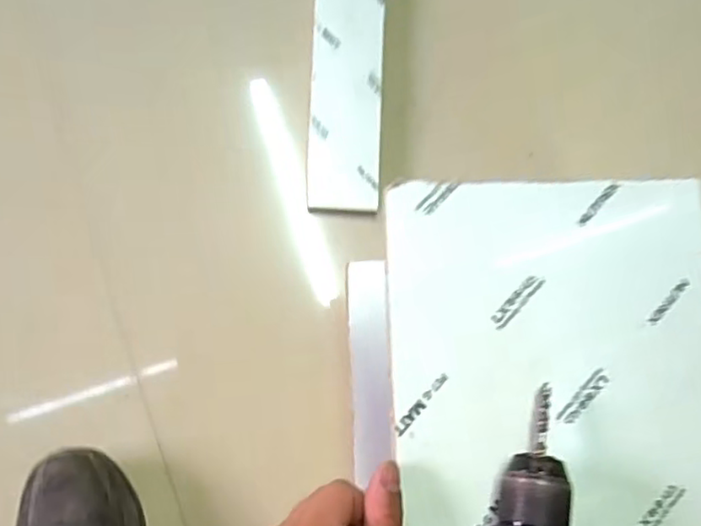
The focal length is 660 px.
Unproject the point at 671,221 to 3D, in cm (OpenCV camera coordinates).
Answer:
(19.7, -2.5, 40.2)

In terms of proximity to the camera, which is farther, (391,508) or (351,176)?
(351,176)

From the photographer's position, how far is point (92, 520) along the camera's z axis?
1.838 feet

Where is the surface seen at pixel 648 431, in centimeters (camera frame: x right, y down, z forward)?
(17.9, 10.1, 38.6)

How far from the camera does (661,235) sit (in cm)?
40.1

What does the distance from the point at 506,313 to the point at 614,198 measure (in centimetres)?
9.9

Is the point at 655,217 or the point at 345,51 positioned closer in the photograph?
the point at 655,217

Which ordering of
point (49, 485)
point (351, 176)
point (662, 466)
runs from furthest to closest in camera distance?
point (351, 176), point (49, 485), point (662, 466)

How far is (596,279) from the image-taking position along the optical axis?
15.77 inches

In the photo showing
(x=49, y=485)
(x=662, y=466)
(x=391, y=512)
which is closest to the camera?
(x=391, y=512)

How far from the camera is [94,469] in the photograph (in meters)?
0.58

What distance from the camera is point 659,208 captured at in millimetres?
402

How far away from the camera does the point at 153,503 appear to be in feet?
2.09

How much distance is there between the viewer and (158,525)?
2.093 feet

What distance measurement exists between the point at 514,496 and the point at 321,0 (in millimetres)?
555

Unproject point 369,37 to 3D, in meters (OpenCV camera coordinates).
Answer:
(0.020, -0.234, 0.709)

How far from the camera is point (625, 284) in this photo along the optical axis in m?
0.40

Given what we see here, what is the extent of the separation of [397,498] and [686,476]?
17.6cm

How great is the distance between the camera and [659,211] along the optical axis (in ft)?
1.32

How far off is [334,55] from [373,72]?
0.04m

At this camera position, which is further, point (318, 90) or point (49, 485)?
point (318, 90)

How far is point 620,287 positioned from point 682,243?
0.05 m

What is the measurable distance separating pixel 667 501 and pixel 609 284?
0.433ft
